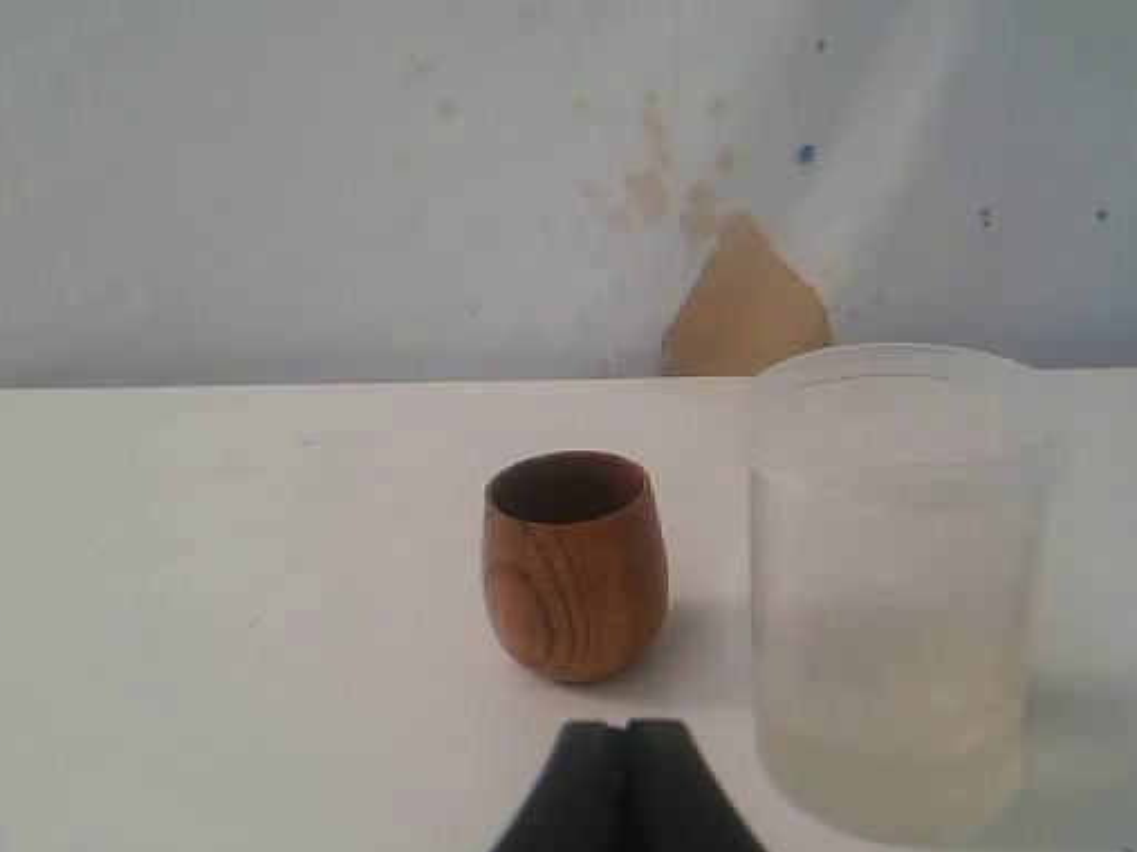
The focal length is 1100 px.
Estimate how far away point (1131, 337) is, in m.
0.706
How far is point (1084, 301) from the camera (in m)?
0.691
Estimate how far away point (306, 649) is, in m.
0.475
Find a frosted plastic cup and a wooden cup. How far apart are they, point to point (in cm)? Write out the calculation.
Frosted plastic cup: pixel (904, 458), depth ≈ 31.0 cm
Wooden cup: pixel (575, 559), depth ≈ 40.3 cm
Offset in the image plane ≈ 10.1 cm
Depth offset = 40.3 − 31.0 = 9.3 cm
Straight-line distance = √(offset in the image plane² + depth offset²) = √(10.1² + 9.3²) = 13.7 cm
